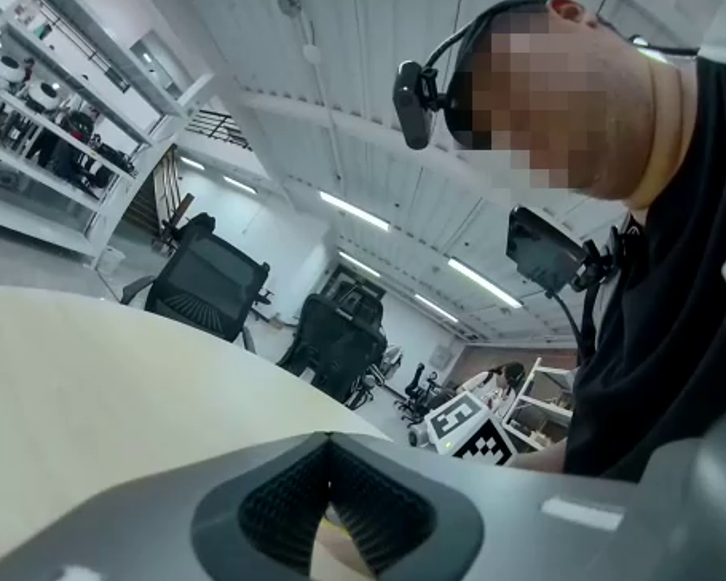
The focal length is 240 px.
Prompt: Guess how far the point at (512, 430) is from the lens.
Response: About 246 cm.

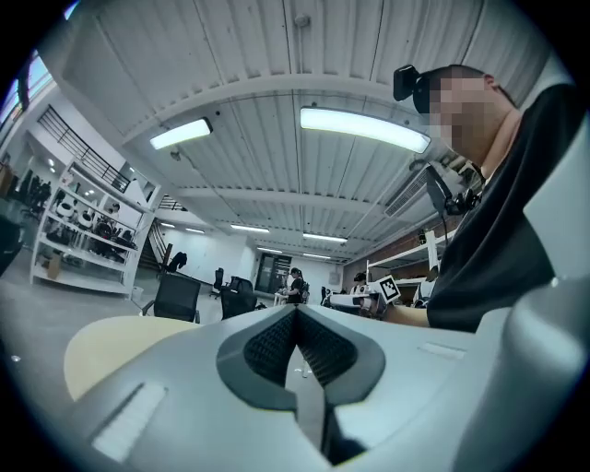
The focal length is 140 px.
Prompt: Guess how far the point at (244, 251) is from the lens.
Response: About 473 cm.

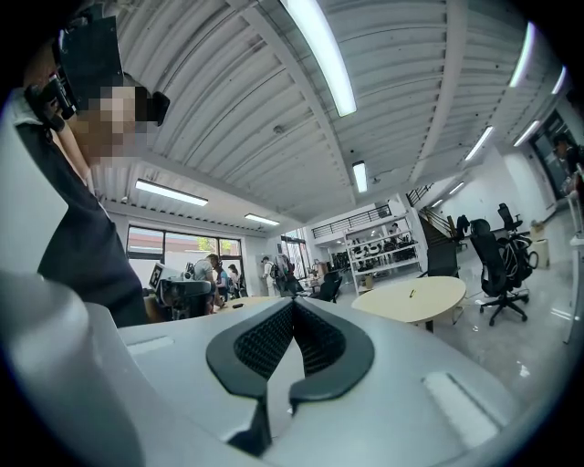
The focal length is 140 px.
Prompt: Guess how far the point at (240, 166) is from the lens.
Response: About 201 cm.

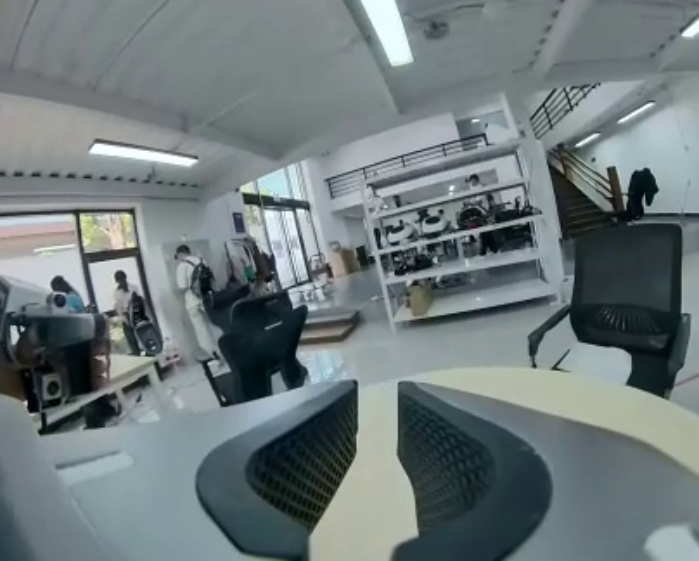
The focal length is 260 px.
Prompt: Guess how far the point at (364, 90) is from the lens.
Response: About 250 cm.

